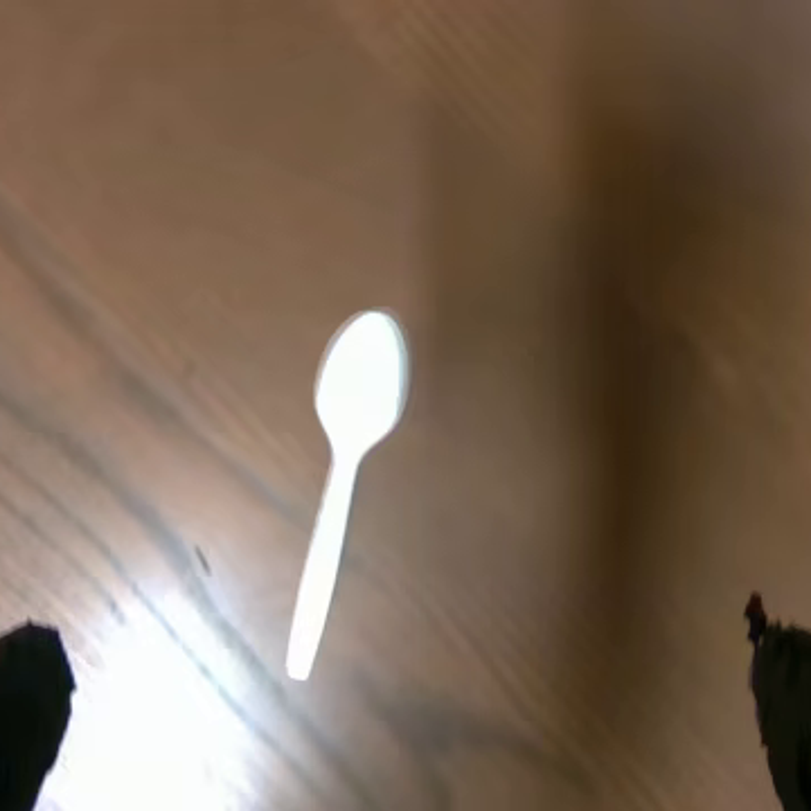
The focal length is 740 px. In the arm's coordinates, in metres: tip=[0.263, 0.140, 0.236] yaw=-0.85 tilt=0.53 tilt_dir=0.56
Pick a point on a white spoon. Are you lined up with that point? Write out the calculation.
White spoon: pixel (361, 386)
Going straight down, the gripper lands at: (350, 515)
Error right in the image ≈ 0.003 m
Error up in the image ≈ 0.060 m
Image right, in the arm's axes = (cos(yaw), sin(yaw)) = (cos(-0.85), sin(-0.85)) = (0.660, -0.751)
Image up, in the arm's axes = (-sin(yaw), cos(yaw)) = (0.751, 0.660)
Move = error right * image right + error up * image up = 0.003 * (0.660, -0.751) + 0.060 * (0.751, 0.660) = (0.047, 0.037) m
Goal = tip + move = (0.263, 0.140) + (0.047, 0.037) = (0.310, 0.177) m
Distance to move = sqrt(0.047^2 + 0.037^2) = 0.060 m
Lined up (within 0.02 m)? 0.060 >= 0.02, so no
